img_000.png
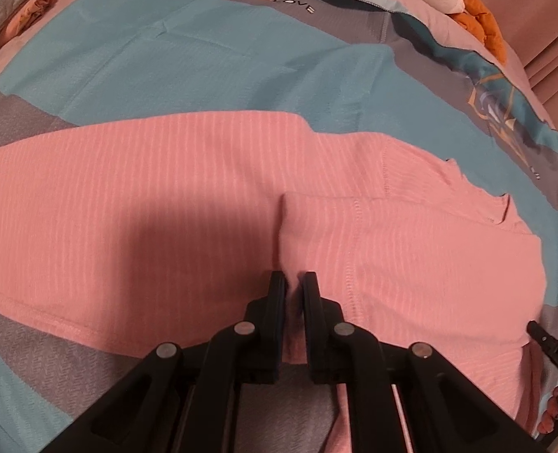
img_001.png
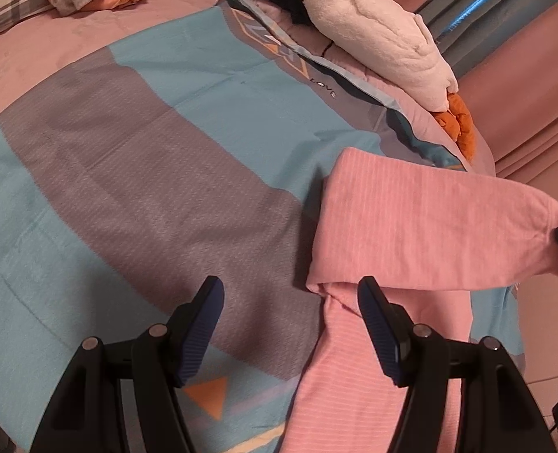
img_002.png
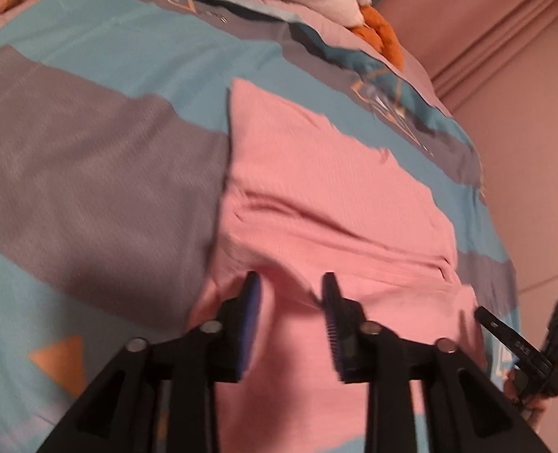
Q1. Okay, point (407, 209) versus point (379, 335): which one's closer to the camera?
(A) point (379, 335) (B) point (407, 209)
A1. A

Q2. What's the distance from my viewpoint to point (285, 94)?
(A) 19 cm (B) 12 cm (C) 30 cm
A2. C

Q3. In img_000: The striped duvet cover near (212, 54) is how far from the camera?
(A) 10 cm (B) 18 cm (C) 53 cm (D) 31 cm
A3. B

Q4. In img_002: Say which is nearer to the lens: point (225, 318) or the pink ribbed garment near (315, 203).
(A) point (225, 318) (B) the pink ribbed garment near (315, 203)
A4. A

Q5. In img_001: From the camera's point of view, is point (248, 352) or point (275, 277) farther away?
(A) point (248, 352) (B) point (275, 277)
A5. B

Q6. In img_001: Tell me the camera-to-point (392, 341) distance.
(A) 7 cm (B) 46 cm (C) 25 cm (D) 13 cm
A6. A

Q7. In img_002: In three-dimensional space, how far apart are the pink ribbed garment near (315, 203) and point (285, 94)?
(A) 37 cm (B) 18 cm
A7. B

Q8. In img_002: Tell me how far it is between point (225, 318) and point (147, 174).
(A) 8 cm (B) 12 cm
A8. B

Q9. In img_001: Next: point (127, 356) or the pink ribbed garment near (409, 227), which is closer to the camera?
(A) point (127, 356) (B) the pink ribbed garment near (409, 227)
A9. A

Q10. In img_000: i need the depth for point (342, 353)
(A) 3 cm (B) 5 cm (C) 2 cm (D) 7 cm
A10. D

